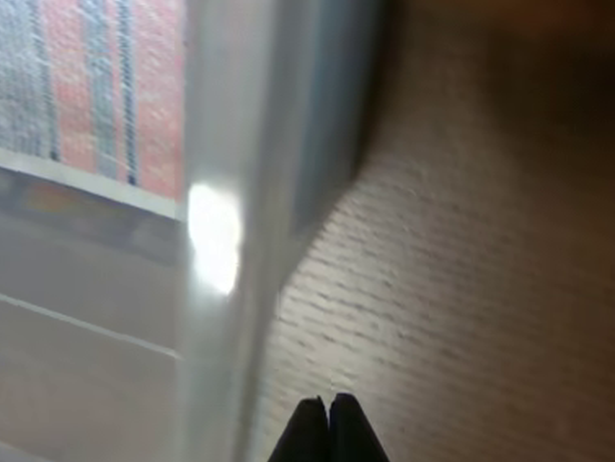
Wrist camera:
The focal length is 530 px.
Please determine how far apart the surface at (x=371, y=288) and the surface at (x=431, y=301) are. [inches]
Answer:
approx 0.7 in
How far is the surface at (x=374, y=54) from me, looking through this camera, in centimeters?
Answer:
Depth: 13.3 cm.
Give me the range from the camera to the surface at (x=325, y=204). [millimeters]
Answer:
154 mm from the camera.
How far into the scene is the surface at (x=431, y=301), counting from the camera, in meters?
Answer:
It's about 0.155 m away.
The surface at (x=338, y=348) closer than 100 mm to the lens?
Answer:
No
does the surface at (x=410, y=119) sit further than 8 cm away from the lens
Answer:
Yes
